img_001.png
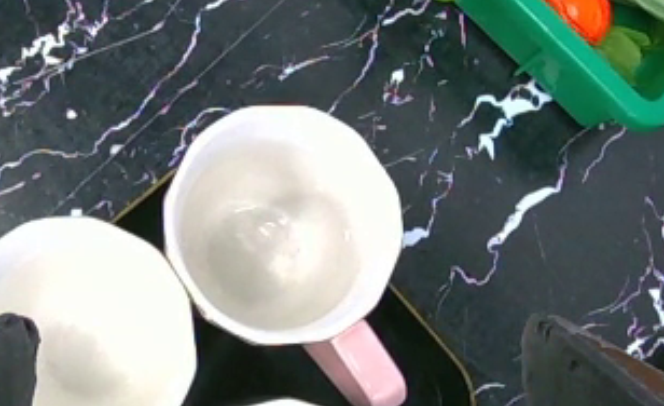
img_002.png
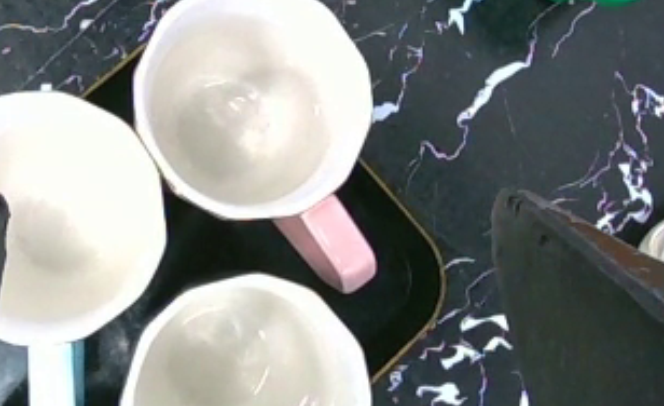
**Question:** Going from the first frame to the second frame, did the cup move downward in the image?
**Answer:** no

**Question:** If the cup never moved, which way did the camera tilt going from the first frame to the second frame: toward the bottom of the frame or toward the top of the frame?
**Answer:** toward the bottom of the frame

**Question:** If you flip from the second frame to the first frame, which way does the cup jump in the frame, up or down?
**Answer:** down

